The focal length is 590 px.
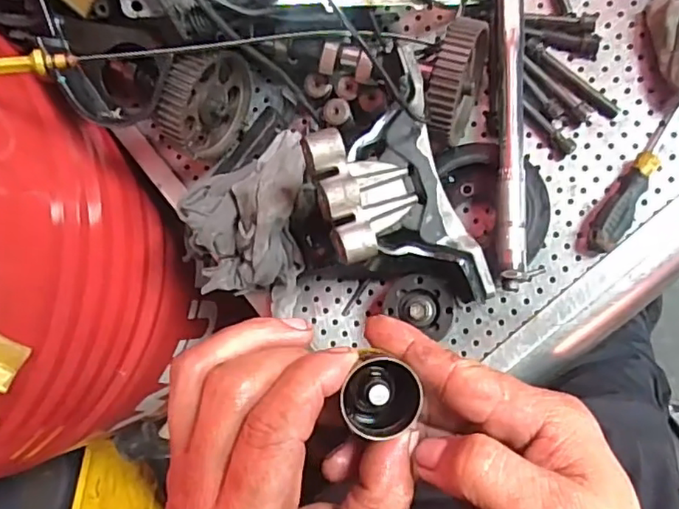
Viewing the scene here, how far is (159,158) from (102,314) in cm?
18.2

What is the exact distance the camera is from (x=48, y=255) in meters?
0.556

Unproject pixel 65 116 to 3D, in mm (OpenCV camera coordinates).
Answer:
(-276, -139, 626)

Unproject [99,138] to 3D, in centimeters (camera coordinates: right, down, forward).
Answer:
(-26.1, -12.5, 67.2)

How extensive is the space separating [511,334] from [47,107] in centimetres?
50.6

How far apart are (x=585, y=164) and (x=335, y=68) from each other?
0.268m

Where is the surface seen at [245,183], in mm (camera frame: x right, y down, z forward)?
(-84, -64, 546)

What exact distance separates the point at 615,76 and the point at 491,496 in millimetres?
527

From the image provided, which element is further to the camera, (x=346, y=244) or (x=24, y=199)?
(x=24, y=199)

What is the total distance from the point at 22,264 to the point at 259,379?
16.30 inches

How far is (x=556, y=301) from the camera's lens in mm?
566

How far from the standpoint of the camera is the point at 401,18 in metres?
0.647

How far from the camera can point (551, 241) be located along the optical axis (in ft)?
1.905

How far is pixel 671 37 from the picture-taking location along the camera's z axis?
0.541 metres

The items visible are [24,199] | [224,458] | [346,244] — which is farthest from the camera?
[24,199]

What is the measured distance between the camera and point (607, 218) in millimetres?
544

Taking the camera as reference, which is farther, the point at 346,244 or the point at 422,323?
the point at 422,323

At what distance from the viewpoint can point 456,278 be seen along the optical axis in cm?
55.6

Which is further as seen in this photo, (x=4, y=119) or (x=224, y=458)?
(x=4, y=119)

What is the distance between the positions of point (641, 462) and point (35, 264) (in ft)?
1.852

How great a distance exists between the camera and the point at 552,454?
0.665 ft

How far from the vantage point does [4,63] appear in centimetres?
47.9

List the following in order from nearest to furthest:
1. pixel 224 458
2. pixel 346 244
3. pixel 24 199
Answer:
1. pixel 224 458
2. pixel 346 244
3. pixel 24 199
